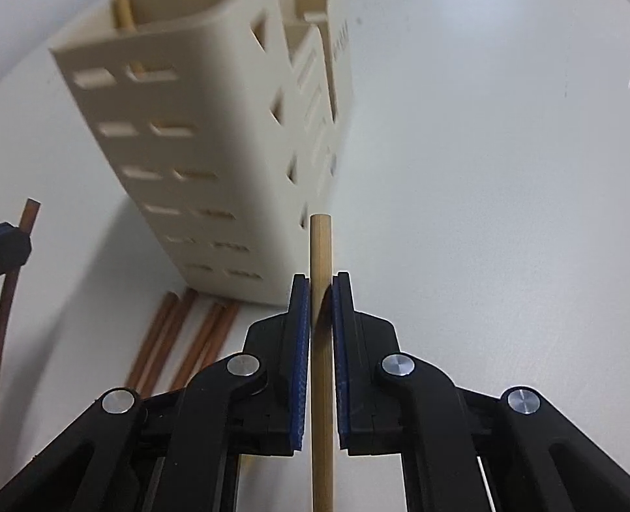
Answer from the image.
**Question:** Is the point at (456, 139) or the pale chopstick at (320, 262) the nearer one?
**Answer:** pale chopstick at (320, 262)

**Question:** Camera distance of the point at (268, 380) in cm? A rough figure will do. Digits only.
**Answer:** 9

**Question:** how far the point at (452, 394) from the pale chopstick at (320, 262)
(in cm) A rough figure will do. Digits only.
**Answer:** 6

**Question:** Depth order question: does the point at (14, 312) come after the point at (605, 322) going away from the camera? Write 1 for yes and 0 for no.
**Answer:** 1

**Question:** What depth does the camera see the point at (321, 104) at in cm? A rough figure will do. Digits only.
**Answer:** 21

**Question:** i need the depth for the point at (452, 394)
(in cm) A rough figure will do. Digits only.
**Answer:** 7

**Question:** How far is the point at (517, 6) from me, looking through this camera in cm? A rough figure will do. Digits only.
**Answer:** 42

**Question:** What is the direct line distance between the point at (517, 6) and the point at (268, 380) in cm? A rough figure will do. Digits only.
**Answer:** 57

